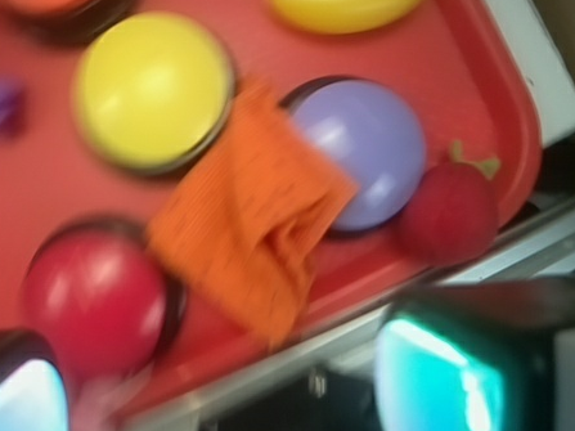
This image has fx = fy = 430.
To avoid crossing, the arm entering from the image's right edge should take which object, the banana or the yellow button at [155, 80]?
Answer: the banana
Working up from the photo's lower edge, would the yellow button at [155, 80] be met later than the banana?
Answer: no
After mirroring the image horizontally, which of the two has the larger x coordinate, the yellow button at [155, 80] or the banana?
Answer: the yellow button
